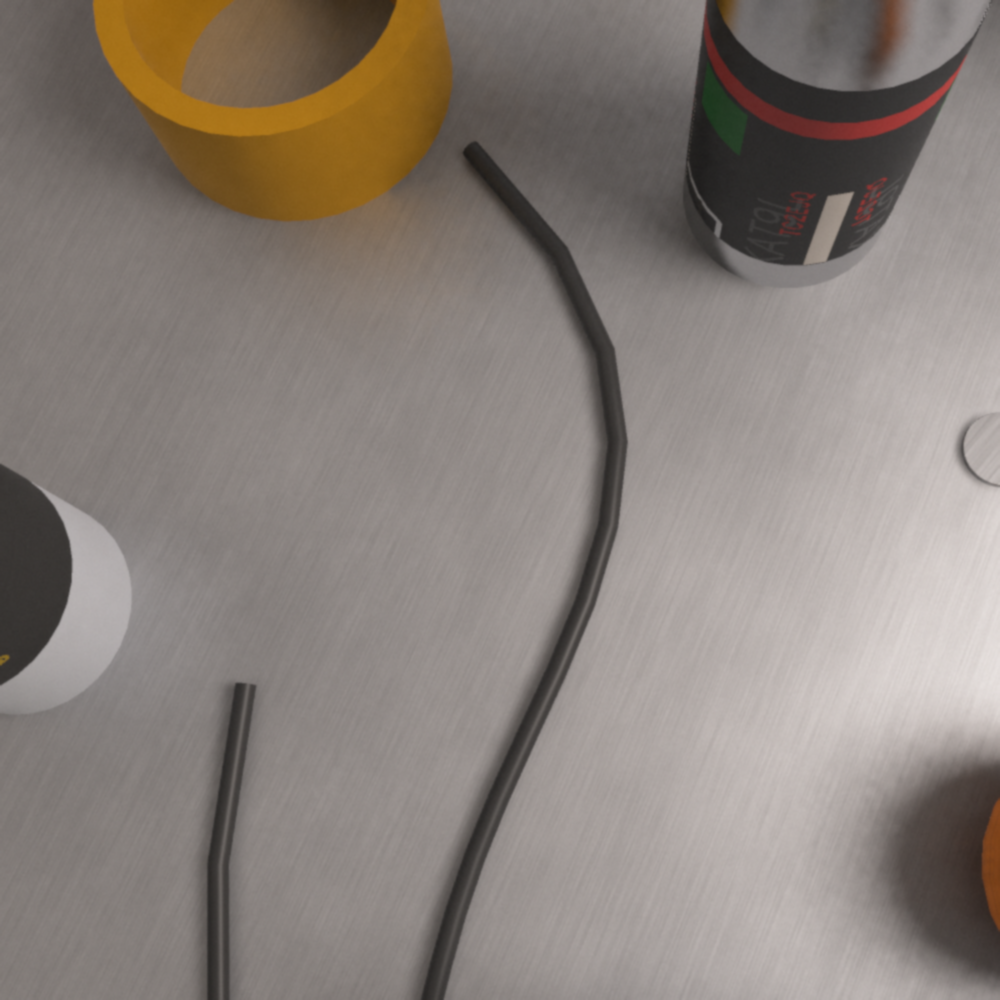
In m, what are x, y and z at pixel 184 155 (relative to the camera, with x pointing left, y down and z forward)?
(0.088, -0.096, 0.348)

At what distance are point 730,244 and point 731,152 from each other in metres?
0.043

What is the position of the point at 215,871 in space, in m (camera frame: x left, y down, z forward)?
(0.073, 0.095, 0.320)

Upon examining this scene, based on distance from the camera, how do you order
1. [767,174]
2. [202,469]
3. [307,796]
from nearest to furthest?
[767,174] < [307,796] < [202,469]

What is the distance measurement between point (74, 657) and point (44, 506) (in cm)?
4.3

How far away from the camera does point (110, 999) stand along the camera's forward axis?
0.320 meters

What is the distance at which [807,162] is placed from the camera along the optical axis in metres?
0.286

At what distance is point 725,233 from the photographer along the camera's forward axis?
0.336 meters

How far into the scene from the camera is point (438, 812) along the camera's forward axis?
12.79 inches

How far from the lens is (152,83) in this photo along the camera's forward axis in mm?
330

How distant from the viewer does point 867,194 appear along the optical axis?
11.95 inches

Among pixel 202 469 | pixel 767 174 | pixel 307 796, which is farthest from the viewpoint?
pixel 202 469

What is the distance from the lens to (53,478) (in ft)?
1.169

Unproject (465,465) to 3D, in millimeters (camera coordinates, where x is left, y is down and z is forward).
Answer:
(10, -10, 347)

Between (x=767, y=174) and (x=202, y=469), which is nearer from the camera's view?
(x=767, y=174)

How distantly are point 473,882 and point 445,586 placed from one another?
0.254 feet

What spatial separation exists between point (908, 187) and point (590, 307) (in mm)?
98

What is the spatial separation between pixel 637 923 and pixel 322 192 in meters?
0.216

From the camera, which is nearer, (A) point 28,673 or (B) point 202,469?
(A) point 28,673

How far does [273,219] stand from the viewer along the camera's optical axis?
0.370 m

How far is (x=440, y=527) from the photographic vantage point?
344 millimetres

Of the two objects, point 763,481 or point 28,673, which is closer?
point 28,673

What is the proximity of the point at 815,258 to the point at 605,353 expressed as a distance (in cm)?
6.1
